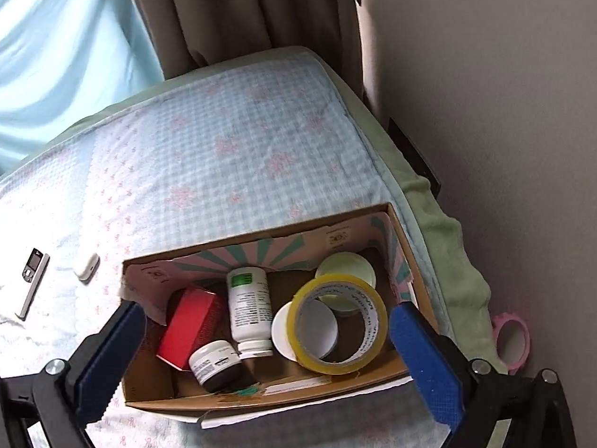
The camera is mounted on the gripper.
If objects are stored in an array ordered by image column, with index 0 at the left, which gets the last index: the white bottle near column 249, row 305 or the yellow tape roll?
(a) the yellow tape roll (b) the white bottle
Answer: a
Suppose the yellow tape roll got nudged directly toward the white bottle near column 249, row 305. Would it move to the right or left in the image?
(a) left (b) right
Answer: a
